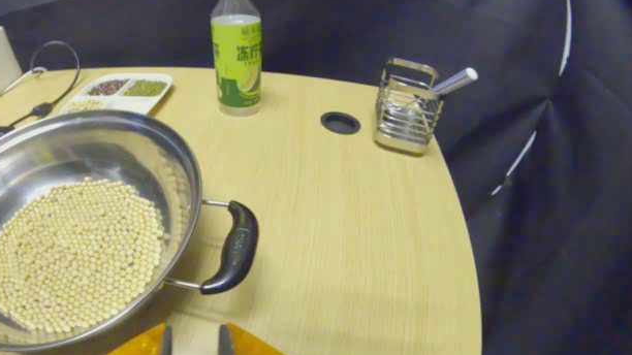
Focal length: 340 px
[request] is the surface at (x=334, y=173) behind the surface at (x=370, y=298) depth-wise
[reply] Yes
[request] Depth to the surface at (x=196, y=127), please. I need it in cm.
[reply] Roughly 41.4 cm
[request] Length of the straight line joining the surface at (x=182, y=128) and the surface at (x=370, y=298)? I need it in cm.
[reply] Roughly 32.8 cm
